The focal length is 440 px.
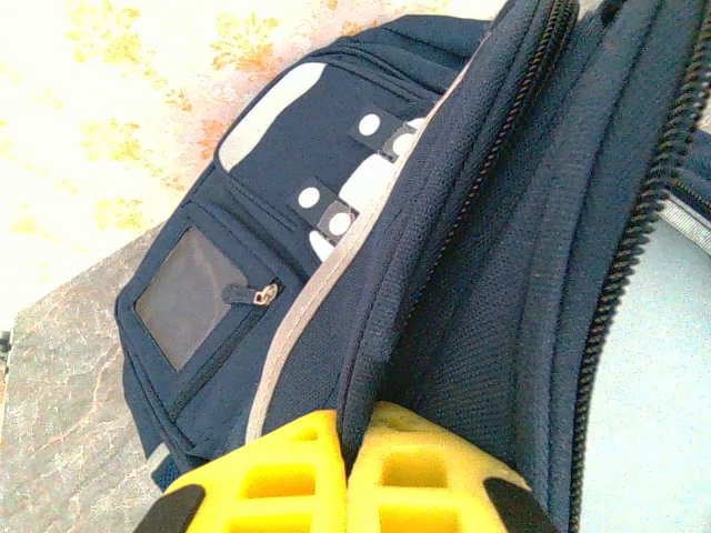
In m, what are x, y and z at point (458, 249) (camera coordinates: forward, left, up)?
(0.086, -0.021, 0.004)

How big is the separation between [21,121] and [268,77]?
0.19 m

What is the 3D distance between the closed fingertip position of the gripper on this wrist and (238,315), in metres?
0.21

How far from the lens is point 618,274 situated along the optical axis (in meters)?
0.07

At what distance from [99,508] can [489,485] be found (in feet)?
1.39

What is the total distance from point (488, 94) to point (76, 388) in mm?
488

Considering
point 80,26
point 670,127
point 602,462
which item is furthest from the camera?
point 80,26

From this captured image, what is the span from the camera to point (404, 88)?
11.13 inches

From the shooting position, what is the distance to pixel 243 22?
1.035ft

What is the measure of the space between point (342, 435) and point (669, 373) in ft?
0.72

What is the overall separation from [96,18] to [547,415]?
354mm

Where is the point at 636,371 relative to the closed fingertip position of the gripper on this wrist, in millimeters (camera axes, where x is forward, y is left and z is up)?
(131, -147, -19)

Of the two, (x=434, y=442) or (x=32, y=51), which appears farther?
(x=32, y=51)

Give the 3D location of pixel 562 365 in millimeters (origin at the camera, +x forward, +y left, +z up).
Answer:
(73, -36, -16)

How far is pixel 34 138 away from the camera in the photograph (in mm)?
350

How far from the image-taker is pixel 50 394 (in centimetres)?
44.8

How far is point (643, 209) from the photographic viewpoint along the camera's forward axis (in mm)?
69

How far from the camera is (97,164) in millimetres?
385

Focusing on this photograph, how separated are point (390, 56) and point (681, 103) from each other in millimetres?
264

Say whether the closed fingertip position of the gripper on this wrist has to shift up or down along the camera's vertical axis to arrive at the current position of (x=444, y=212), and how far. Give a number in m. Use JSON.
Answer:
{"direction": "up", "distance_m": 0.045}

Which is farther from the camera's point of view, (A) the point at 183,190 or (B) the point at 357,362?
(A) the point at 183,190

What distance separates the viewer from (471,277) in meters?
0.09

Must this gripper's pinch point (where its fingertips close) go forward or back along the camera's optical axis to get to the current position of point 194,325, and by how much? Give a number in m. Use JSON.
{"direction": "forward", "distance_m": 0.213}

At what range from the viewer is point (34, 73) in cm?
30.9

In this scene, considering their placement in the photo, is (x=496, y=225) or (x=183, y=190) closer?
(x=496, y=225)

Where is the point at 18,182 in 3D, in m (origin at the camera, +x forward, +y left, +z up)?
(0.379, 0.291, 0.075)

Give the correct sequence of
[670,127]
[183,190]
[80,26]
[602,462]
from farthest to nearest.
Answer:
[183,190]
[80,26]
[602,462]
[670,127]
